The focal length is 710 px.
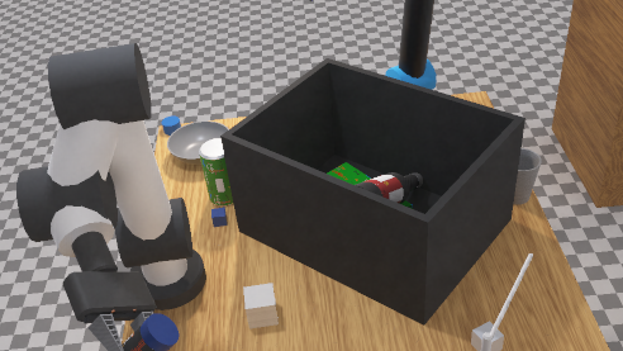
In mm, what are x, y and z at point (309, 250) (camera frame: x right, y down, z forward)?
(-4, 129, 1221)

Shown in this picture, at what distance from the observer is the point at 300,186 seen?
113.8 cm

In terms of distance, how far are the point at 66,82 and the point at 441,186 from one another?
2.431 ft

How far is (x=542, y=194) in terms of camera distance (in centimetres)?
251.6

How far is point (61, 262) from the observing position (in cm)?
242.5

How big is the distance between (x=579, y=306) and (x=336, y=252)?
39.2cm

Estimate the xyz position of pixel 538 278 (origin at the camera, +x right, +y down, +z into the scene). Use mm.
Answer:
(375, 170, 1193)

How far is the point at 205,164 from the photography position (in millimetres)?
1339

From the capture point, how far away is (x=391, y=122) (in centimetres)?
134.6

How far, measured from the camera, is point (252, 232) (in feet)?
4.29

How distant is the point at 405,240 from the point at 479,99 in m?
0.68

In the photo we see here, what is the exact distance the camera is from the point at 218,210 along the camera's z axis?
53.16 inches

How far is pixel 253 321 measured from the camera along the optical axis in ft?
3.74

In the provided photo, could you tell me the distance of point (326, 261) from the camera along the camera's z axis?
1208 mm

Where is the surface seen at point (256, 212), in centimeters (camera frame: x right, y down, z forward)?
(-9.8, 6.6, 126.2)

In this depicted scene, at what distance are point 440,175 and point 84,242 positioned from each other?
692 mm
